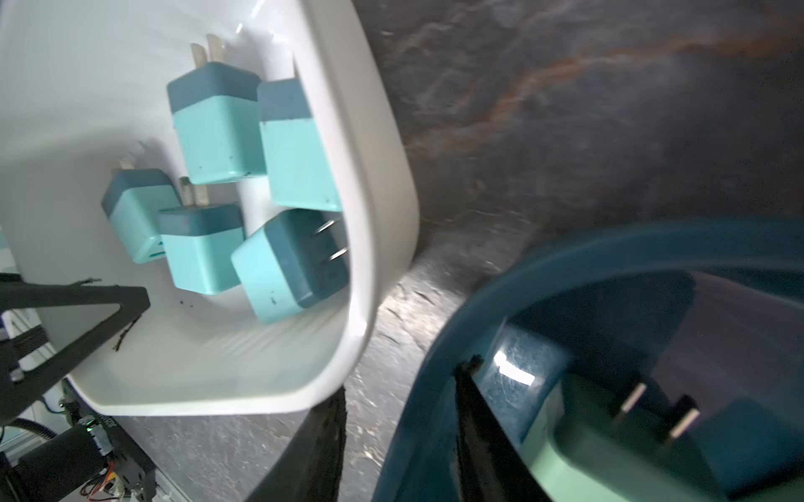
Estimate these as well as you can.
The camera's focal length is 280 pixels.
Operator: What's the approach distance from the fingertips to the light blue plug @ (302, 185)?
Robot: 1.7 in along the approach axis.
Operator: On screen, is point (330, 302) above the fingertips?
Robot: Yes.
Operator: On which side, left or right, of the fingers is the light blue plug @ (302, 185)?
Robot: Going by the photo, left.
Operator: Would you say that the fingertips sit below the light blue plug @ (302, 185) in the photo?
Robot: Yes.
